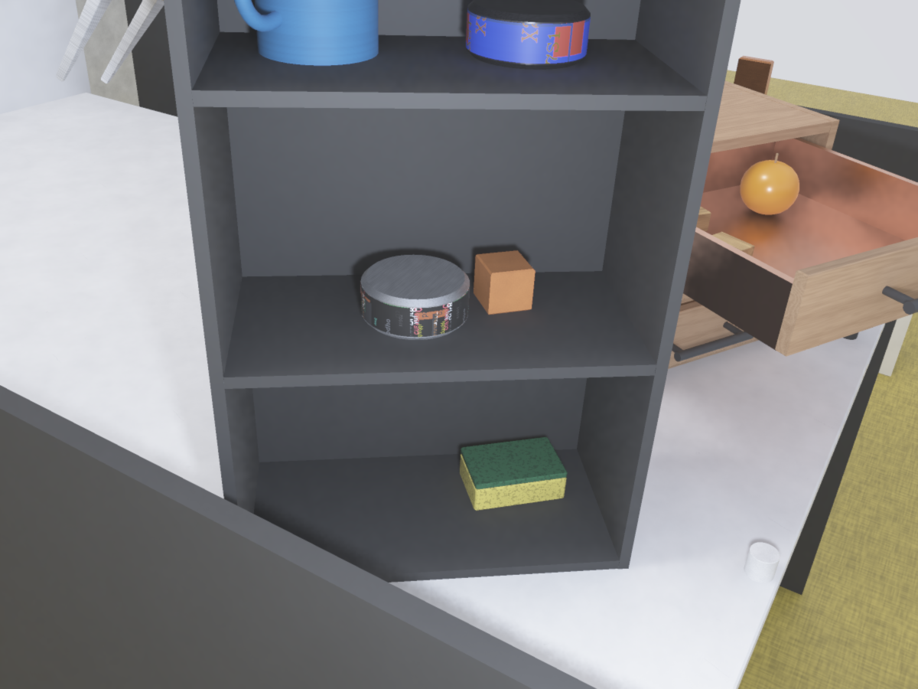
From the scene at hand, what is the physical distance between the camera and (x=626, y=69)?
1.990 ft

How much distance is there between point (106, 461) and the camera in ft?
2.109

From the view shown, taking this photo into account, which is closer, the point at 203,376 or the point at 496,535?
the point at 496,535

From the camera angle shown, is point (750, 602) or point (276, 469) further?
point (276, 469)

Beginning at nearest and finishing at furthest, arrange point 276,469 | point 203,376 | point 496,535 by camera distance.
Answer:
point 496,535
point 276,469
point 203,376

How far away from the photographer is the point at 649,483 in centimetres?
86.9

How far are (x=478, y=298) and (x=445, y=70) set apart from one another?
0.207 meters

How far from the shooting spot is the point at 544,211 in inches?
29.73

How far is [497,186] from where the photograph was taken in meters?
0.738

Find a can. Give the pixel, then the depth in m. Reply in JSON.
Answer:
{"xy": [415, 297], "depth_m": 0.660}

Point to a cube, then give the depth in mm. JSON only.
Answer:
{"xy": [503, 282], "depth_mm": 701}

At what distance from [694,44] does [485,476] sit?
409 millimetres

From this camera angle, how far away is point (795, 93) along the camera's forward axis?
189.93 inches

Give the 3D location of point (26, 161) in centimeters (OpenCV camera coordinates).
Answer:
(-75.2, -31.7, 153.9)

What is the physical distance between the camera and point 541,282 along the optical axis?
0.767 m

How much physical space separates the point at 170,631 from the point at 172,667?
4.8cm

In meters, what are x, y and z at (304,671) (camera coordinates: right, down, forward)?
(-0.108, 0.227, 0.616)

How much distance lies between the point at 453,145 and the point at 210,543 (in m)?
0.357

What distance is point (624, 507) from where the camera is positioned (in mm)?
745
